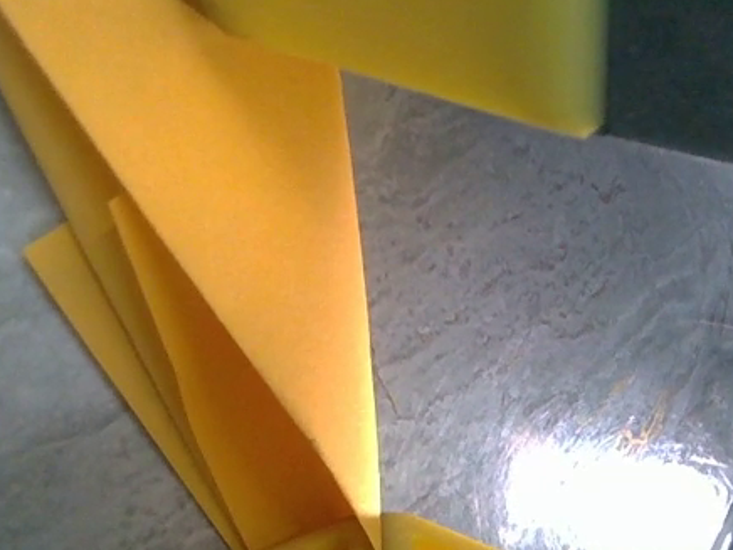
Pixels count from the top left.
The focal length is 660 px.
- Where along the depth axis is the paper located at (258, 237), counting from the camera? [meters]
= 0.076
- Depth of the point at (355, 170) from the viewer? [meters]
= 0.092
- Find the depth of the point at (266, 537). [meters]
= 0.083
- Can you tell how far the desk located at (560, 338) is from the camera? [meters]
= 0.137
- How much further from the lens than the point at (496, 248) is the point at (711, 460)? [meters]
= 0.097
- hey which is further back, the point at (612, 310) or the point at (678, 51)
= point at (612, 310)
